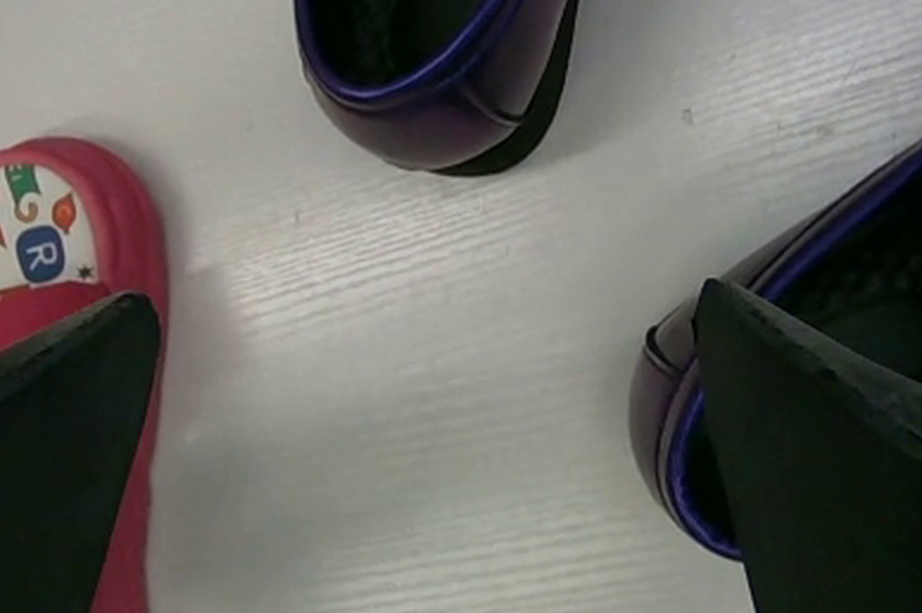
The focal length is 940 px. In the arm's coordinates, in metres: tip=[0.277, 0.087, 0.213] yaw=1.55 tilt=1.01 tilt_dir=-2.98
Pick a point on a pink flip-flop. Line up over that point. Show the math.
Pink flip-flop: at (48, 229)
Spot straight below the gripper: (597, 298)
Error right in the picture ≈ -0.201 m
Error up in the picture ≈ 0.028 m
Picture right, in the arm's axes = (cos(yaw), sin(yaw)) = (cos(1.55), sin(1.55)) = (0.021, 1.000)
Picture up, in the arm's axes = (-sin(yaw), cos(yaw)) = (-1.000, 0.021)
Move = error right × picture right + error up × picture up = -0.201 × (0.021, 1.000) + 0.028 × (-1.000, 0.021) = (-0.032, -0.200) m
Goal = tip + move = (0.277, 0.087) + (-0.032, -0.200) = (0.245, -0.113) m
Distance to move = √((-0.032)² + (-0.200)²) = 0.203 m
Lined up before moving (within 0.02 m)? 0.203 ≥ 0.02, so no
